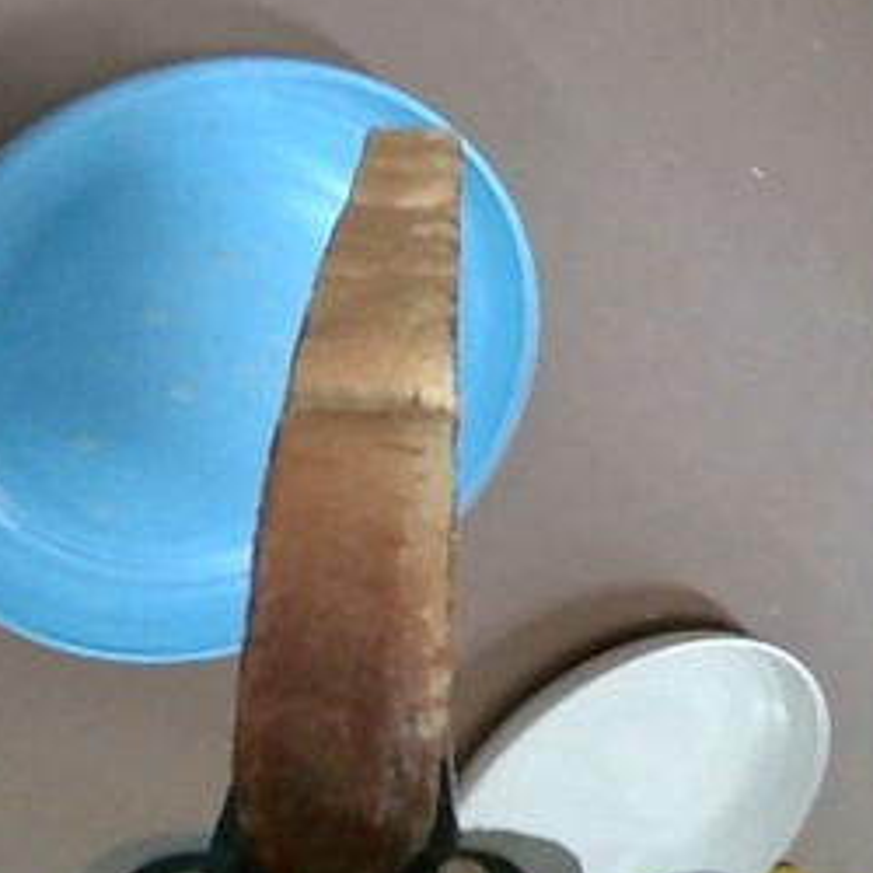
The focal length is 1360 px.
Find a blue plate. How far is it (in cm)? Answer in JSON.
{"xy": [99, 305], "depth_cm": 38.9}
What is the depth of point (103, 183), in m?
0.375
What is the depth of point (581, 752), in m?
0.570
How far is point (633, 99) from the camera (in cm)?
44.8
